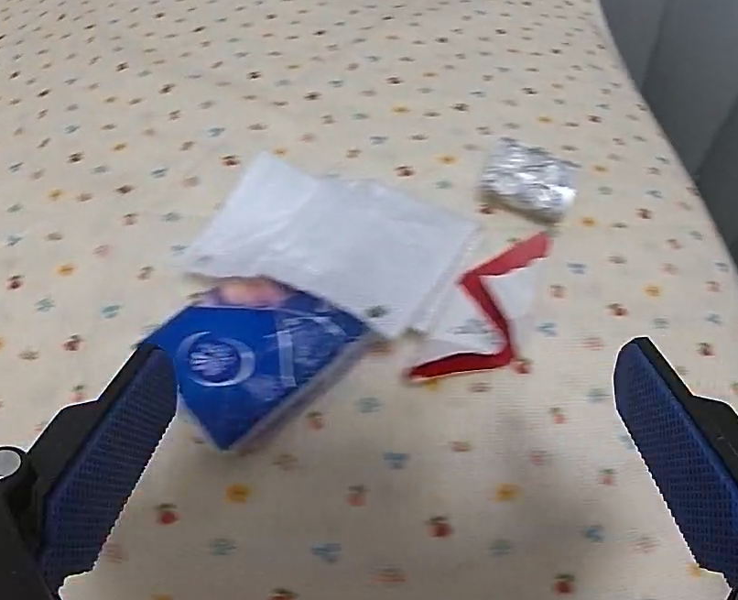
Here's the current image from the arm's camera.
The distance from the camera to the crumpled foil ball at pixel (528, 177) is 25.4 centimetres.
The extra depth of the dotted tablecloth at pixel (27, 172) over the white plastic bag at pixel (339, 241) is 4.5 centimetres.
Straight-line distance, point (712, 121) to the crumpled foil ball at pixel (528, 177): 43.9 centimetres.
